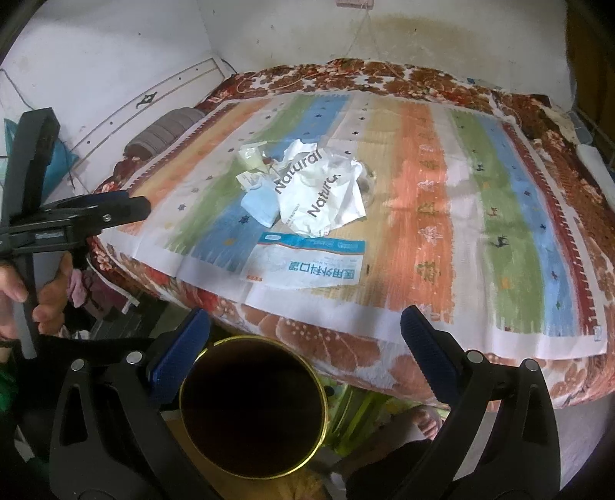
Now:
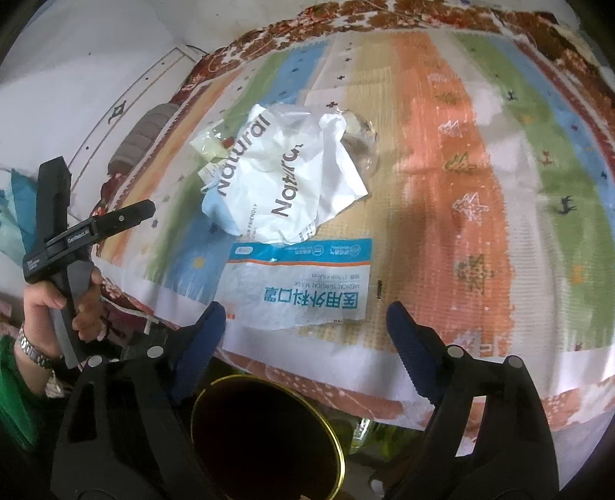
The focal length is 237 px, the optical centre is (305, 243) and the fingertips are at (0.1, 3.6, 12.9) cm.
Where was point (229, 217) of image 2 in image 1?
[267, 212]
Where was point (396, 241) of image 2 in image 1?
[380, 245]
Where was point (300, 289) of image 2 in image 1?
[315, 264]
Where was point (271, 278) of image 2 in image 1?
[295, 256]
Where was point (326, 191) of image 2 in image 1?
[340, 208]
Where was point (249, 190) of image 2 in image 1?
[296, 194]
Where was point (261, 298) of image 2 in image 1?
[286, 267]
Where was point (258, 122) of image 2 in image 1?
[314, 154]
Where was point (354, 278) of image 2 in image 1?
[353, 262]
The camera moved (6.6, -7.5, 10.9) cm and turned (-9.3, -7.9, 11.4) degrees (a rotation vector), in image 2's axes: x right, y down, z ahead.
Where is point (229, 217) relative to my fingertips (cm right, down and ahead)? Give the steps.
In image 1: (267, 212)
Lens distortion: small
Corrected for the turn = (267, 212) rotated by (9.3, 7.9, -11.4) degrees = (290, 178)
Disparity in x = 290 − 229 = 61 px
Pixels from centre = 290 − 305 = -15 px
Depth = (focal length × move right − pixels from centre × move ahead) ÷ disparity = (237 × 6.6 − (-15) × 10.9) ÷ 61 = (1564.2 − (-163.5)) ÷ 61 = 1727.7 ÷ 61 = 28.3 cm
Right of the camera ≈ -9.4 cm
Down from the camera ≈ -3.2 cm
From the fingertips = (right, down, depth) − fingertips = (-9.4, -3.2, 28.3) − (0.1, 3.6, 12.9) = (-9.5, -6.8, 15.4) cm
Between the fingers? no
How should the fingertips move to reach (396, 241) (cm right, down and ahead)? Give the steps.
In image 1: (380, 245)
Lens distortion: small
Corrected for the turn = (380, 245) rotated by (9.3, 7.9, -11.4) degrees = (414, 186)
Disparity in y = 186 − 241 = -55 px
Pixels from centre = 186 − 243 = -57 px
Depth = (focal length × move down − pixels from centre × move ahead) ÷ disparity = (237 × (-7.5) − (-57) × 10.9) ÷ (-55) = (-1777.5 − (-621.3)) ÷ (-55) = -1156.2 ÷ (-55) = 21.0 cm
Right of the camera ≈ 8.6 cm
Down from the camera ≈ -0.2 cm
From the fingertips = (right, down, depth) − fingertips = (8.6, -0.2, 21.0) − (0.1, 3.6, 12.9) = (8.5, -3.8, 8.1) cm
Between the fingers? no
